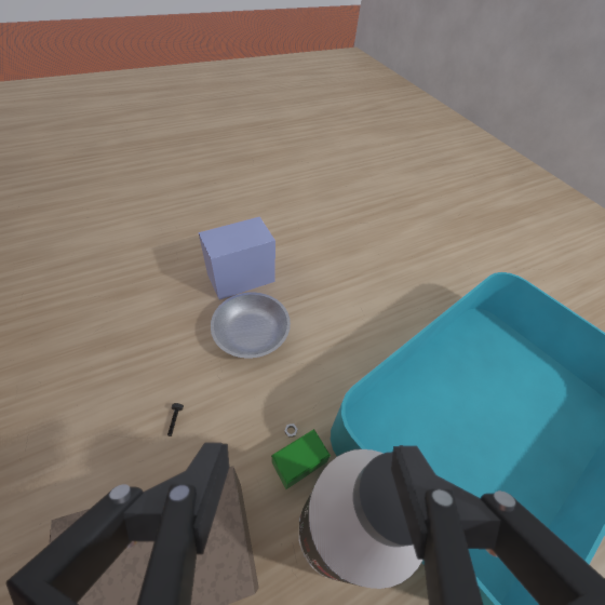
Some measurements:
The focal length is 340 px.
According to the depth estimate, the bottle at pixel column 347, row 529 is 141 mm from the camera.
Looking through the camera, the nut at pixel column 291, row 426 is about 290 mm away.
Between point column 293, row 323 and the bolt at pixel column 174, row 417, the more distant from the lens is point column 293, row 323.
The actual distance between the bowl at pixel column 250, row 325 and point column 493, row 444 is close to 242 mm.
